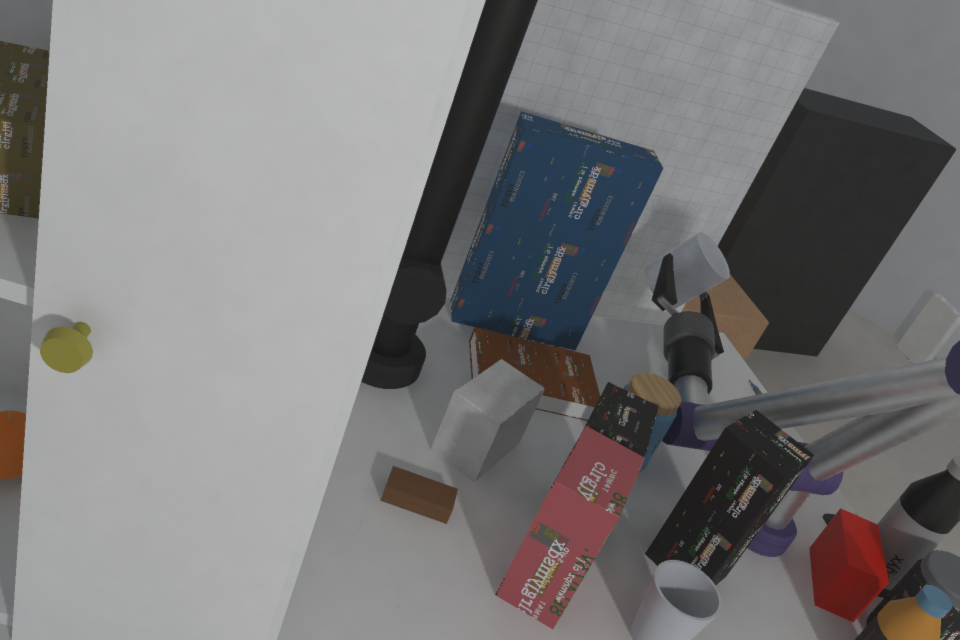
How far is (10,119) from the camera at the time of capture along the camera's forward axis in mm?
543

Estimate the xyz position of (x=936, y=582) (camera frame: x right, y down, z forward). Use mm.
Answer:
(482, 277, 937)

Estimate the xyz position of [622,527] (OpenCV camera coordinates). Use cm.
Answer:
(16.5, 24.0, 102.6)

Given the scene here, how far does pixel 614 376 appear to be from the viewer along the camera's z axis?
1.28 m

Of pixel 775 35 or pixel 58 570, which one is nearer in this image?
pixel 58 570

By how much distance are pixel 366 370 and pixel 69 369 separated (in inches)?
22.62

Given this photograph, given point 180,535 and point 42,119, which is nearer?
point 42,119

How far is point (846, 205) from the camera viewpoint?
2874 mm

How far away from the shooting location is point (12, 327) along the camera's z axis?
2.732 feet

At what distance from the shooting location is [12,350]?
847 mm

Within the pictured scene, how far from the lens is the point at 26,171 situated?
563mm

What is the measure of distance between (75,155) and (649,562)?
0.75 m

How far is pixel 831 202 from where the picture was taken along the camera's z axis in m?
2.85

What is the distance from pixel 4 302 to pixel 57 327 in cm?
37.6

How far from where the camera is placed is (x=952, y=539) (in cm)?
262.2

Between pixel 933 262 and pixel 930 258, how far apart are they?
0.02 m

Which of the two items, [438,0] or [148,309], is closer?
[438,0]
